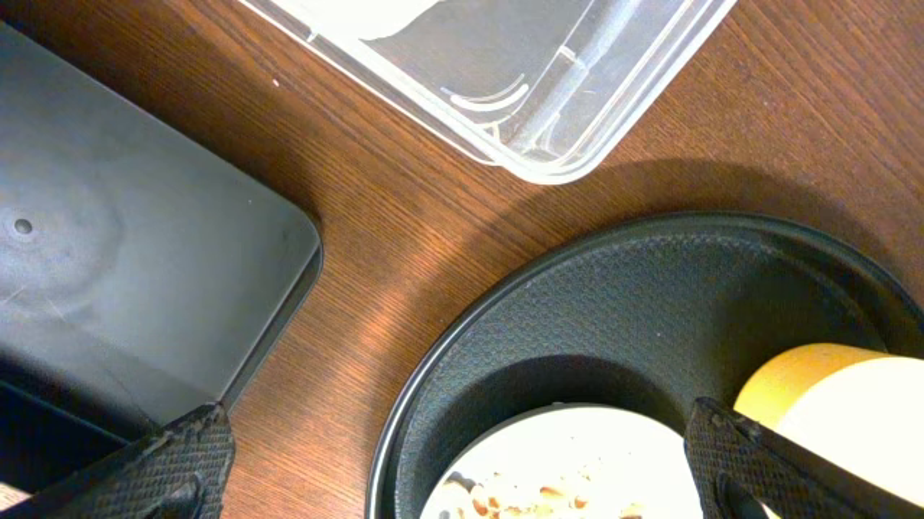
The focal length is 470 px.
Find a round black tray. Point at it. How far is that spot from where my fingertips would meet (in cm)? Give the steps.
Where the fingertips would meet: pixel (458, 425), depth ~ 9.5 cm
Round black tray: pixel (637, 323), depth ~ 27.2 cm
Forward = object depth - fingertip depth = 27.2 - 9.5 = 17.7 cm
Right of the fingertips ~ 10.2 cm
Down from the fingertips ~ 0.3 cm
Distance = sqrt(forward**2 + right**2 + down**2) = sqrt(17.7**2 + 10.2**2 + 0.3**2) = 20.4 cm
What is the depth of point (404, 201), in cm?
24.8
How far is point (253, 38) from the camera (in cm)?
22.4
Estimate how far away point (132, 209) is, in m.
0.235
